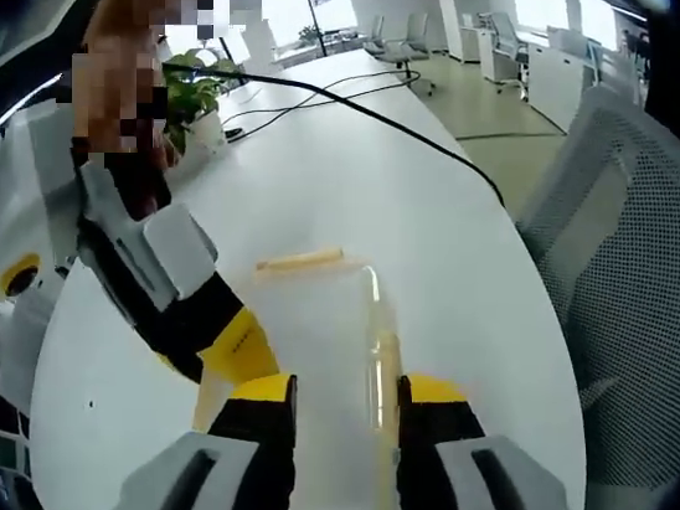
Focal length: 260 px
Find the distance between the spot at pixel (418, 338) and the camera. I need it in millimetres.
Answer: 192 mm
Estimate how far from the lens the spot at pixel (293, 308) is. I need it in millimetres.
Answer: 240 mm
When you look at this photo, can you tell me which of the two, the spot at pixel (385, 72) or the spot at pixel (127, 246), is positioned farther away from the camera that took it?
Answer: the spot at pixel (385, 72)
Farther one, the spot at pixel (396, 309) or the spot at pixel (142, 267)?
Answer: the spot at pixel (396, 309)
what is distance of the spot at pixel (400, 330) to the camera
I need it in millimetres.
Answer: 200 mm
